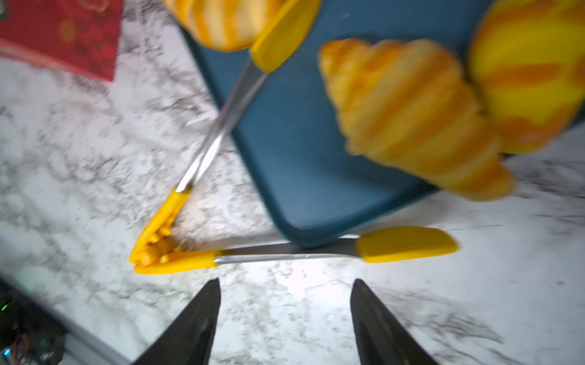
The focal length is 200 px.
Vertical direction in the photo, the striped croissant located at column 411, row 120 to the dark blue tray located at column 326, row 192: down.
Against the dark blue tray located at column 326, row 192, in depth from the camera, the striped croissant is closer.
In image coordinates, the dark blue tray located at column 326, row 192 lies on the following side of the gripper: right.
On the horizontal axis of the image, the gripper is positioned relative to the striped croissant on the left.
